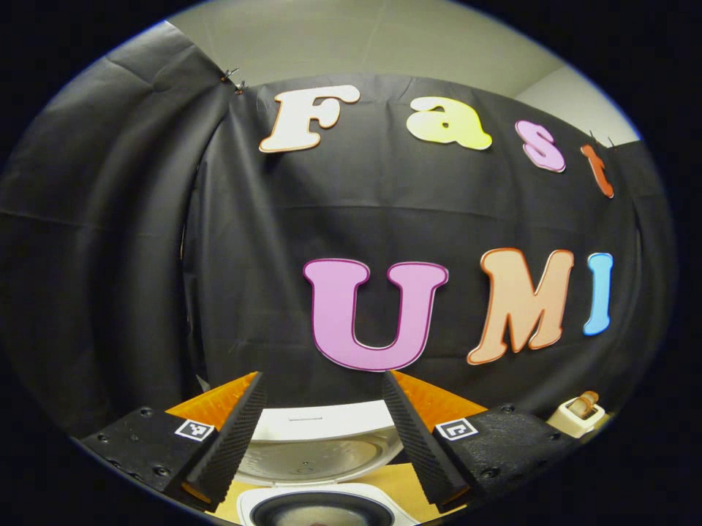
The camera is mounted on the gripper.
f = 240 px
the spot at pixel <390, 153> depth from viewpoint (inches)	20.5
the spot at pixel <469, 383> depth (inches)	18.4
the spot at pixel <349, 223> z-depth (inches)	20.5
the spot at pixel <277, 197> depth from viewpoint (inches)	21.4
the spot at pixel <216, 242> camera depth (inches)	18.8
